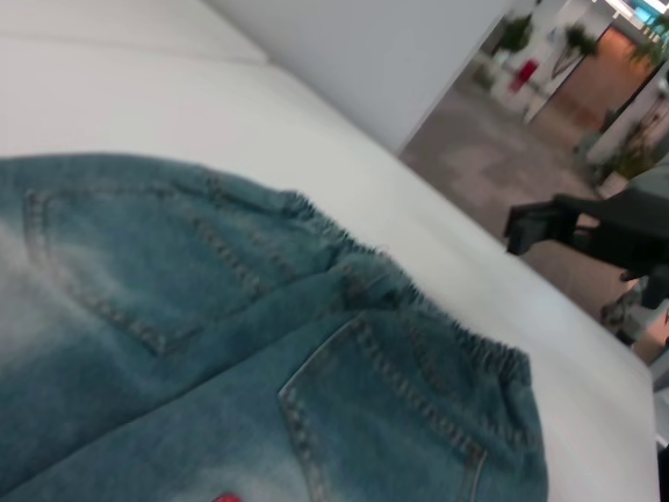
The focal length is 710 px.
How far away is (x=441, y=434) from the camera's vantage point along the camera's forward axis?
40.2cm

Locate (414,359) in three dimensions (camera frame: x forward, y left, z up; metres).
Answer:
(0.436, -0.049, -0.067)

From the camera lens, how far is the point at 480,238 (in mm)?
782

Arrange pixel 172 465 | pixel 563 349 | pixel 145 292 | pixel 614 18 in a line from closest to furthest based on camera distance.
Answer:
pixel 172 465
pixel 145 292
pixel 563 349
pixel 614 18

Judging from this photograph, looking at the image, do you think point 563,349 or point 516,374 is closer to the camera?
point 516,374

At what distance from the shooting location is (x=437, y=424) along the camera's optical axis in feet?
1.331

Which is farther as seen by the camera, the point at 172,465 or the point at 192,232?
the point at 192,232

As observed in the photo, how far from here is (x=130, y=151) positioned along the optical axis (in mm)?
463

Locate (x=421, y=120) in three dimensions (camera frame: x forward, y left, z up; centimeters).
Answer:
(87.9, -10.7, 16.1)

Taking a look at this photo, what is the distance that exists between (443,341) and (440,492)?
126mm

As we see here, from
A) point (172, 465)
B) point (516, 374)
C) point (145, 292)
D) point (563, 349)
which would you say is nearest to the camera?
point (172, 465)

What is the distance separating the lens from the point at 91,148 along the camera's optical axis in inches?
17.20

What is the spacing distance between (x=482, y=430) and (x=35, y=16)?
44.4cm

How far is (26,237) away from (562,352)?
49.1 cm

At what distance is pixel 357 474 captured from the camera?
32.8 cm

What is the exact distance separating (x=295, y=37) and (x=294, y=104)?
0.157 metres

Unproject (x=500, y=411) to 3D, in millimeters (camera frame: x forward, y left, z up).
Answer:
(457, -106, -104)

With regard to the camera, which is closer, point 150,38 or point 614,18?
point 150,38

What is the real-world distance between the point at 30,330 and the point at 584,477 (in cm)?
37.4

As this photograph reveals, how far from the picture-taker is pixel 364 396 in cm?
38.1

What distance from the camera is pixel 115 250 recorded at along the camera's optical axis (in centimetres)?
36.0

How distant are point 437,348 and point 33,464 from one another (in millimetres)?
278

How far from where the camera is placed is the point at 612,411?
23.98 inches
